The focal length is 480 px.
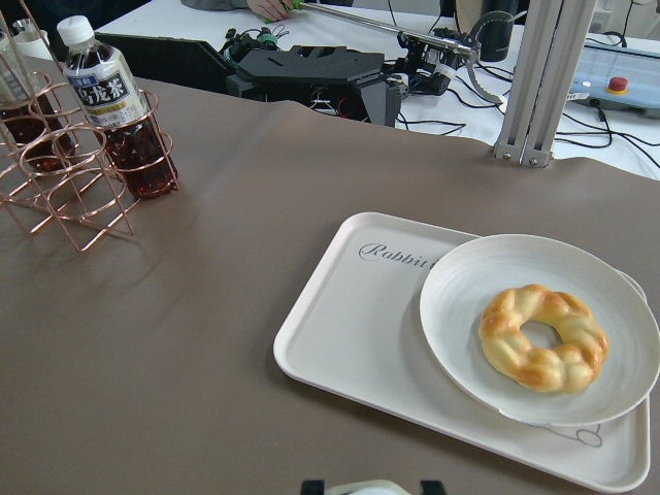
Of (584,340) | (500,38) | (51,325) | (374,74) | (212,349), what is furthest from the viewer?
(500,38)

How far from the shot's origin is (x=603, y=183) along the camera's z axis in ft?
1.886

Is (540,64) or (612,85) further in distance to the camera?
(612,85)

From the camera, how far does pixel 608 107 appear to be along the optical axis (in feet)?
2.837

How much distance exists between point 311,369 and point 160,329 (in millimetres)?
159

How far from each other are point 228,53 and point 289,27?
1.237 feet

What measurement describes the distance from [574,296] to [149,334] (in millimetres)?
412

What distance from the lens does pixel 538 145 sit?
58.4cm

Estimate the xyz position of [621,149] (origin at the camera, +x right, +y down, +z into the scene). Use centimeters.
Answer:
(48.2, -16.1, 79.0)

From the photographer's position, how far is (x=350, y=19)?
1.142 metres

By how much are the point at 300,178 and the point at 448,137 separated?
21.5cm

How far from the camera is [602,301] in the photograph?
1.449ft

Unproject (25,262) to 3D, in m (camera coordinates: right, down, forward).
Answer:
(-0.351, 0.019, 0.546)

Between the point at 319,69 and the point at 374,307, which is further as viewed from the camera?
the point at 319,69

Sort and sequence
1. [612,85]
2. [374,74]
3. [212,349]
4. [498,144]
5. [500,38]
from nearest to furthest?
[212,349] < [498,144] < [374,74] < [612,85] < [500,38]

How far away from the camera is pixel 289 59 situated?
0.820 meters

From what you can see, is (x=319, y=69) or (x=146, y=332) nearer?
(x=146, y=332)

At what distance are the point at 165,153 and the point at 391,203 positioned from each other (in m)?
0.279

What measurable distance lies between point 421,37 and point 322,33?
375 mm

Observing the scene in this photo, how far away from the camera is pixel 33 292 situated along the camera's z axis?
20.17 inches

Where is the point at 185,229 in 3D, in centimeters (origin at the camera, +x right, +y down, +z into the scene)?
(-17.4, -2.0, 56.7)

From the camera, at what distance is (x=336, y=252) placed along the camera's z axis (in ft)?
1.700

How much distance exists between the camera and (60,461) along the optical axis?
1.257ft
